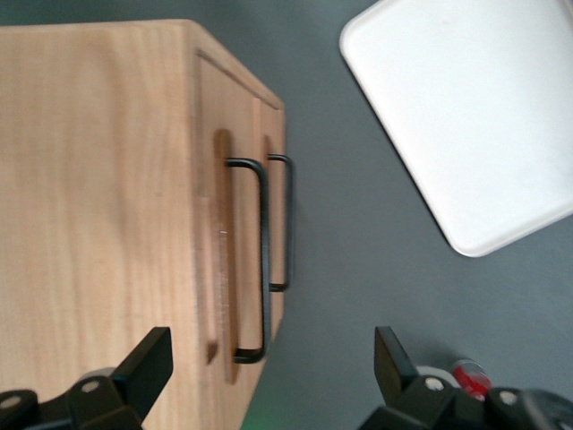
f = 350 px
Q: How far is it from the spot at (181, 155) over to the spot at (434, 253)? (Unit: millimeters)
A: 438mm
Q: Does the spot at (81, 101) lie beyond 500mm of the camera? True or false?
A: False
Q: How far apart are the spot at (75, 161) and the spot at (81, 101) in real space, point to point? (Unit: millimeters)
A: 38mm
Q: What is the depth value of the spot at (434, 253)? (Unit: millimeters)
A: 525mm
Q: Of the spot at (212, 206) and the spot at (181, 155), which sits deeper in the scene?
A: The spot at (212, 206)
